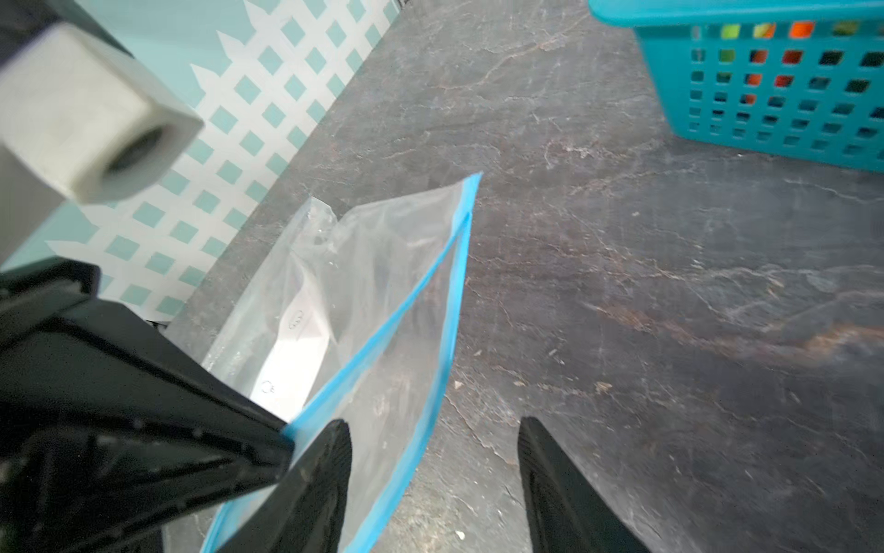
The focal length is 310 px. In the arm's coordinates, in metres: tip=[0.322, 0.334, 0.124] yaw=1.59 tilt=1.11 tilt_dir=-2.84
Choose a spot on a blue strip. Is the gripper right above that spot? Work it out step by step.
Blue strip: at (311, 421)
Going straight down, the gripper lands at: (526, 455)
Error right in the picture ≈ -0.049 m
Error up in the picture ≈ 0.008 m
Picture right, in the arm's axes = (cos(yaw), sin(yaw)) = (cos(1.59), sin(1.59)) = (-0.019, 1.000)
Picture up, in the arm's axes = (-sin(yaw), cos(yaw)) = (-1.000, -0.019)
Move = error right × picture right + error up × picture up = -0.049 × (-0.019, 1.000) + 0.008 × (-1.000, -0.019) = (-0.007, -0.049) m
Goal = tip + move = (0.322, 0.334) + (-0.007, -0.049) = (0.315, 0.285) m
Length of the move = √((-0.007)² + (-0.049)²) = 0.049 m
Lined up (within 0.02 m)? 0.049 ≥ 0.02, so no
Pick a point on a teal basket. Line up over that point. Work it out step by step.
Teal basket: at (769, 73)
Going straight down, the gripper lands at: (526, 455)
Error right in the picture ≈ 0.147 m
Error up in the picture ≈ 0.127 m
Picture right, in the arm's axes = (cos(yaw), sin(yaw)) = (cos(1.59), sin(1.59)) = (-0.019, 1.000)
Picture up, in the arm's axes = (-sin(yaw), cos(yaw)) = (-1.000, -0.019)
Move = error right × picture right + error up × picture up = 0.147 × (-0.019, 1.000) + 0.127 × (-1.000, -0.019) = (-0.130, 0.145) m
Goal = tip + move = (0.322, 0.334) + (-0.130, 0.145) = (0.192, 0.479) m
Length of the move = √((-0.130)² + 0.145²) = 0.195 m
Already lined up (within 0.02 m)? 0.195 ≥ 0.02, so no
